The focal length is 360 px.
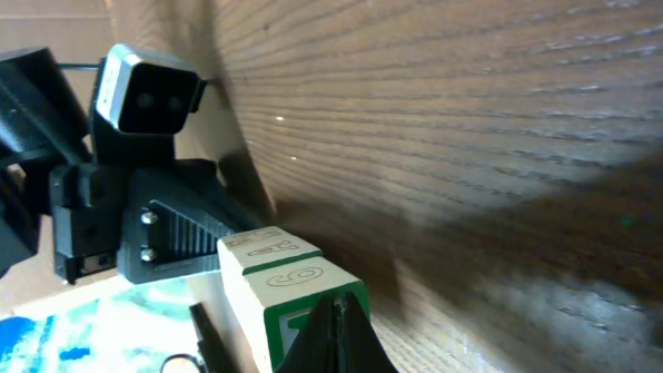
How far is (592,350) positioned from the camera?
0.197ft

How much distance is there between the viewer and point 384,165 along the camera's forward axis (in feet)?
0.313

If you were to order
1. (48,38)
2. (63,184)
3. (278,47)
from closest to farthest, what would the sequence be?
1. (278,47)
2. (63,184)
3. (48,38)

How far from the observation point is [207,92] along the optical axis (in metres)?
0.232

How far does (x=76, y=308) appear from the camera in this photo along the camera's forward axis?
869 mm

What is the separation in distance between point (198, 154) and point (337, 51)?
0.237 meters

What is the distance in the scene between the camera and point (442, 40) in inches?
2.78

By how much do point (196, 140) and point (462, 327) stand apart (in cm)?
27.0

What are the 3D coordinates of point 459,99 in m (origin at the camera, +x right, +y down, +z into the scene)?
(0.025, -0.017, 0.070)

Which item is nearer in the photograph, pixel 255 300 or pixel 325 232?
pixel 255 300

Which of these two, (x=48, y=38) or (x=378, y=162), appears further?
(x=48, y=38)

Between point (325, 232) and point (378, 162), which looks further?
point (325, 232)

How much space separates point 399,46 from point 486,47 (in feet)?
0.073

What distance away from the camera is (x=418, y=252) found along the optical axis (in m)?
0.092

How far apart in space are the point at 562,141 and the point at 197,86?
19.6cm

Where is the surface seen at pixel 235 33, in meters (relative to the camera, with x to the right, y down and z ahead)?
(-0.044, -0.070, 0.165)

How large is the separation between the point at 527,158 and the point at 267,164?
0.126m

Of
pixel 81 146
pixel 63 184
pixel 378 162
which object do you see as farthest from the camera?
pixel 81 146

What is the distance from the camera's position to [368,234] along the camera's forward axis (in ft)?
0.361

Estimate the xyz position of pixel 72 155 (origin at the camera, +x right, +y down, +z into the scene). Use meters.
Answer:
(-0.156, -0.019, 0.214)

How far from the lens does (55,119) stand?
0.703 ft

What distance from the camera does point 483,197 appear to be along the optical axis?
7.1cm

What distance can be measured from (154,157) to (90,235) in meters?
0.054
